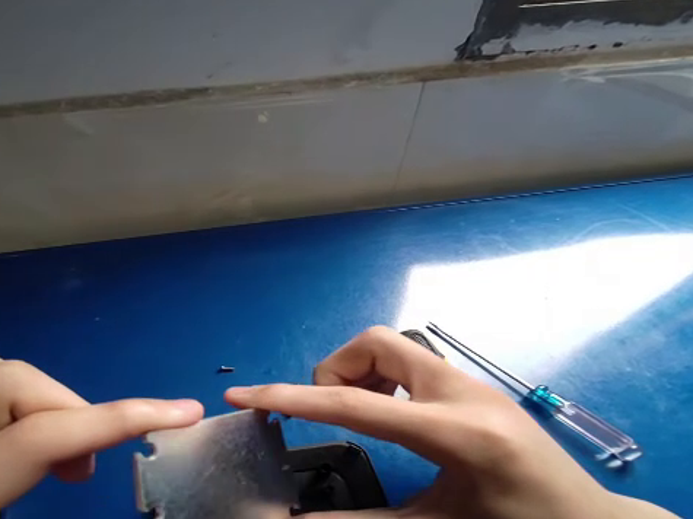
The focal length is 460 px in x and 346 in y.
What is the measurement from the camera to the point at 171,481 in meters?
0.109

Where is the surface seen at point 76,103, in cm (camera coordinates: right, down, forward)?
(-19.8, -15.2, 31.8)

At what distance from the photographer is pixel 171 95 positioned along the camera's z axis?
341 millimetres

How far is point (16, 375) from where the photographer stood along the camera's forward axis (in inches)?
3.94

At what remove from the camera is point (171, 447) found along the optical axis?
0.371 ft

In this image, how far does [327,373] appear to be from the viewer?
178 millimetres

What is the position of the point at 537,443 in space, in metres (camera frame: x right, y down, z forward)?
(0.059, 0.078, 0.156)

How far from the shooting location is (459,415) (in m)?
0.153

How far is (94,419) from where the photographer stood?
100mm

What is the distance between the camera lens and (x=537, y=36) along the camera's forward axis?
1.384 feet

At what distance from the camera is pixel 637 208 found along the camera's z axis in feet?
1.570

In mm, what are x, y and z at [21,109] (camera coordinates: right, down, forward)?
(-237, -147, 308)
